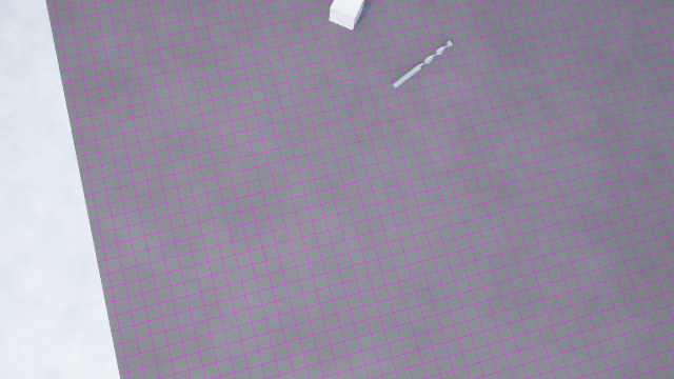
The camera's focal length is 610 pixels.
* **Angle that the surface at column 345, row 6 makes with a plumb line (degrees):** 89
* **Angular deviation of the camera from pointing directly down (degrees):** 13
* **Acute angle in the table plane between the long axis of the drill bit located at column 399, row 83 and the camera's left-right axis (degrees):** 39
